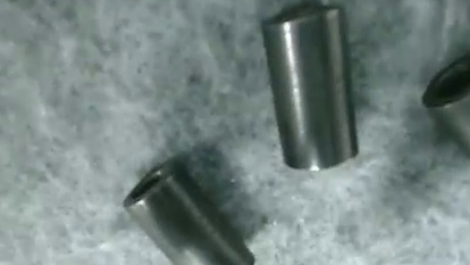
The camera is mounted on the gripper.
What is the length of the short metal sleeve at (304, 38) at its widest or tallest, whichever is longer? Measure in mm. I'd guess 36 millimetres.
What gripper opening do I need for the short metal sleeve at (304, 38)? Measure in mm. About 17 millimetres across.
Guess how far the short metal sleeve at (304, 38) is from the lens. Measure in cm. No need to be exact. Approximately 11 centimetres.
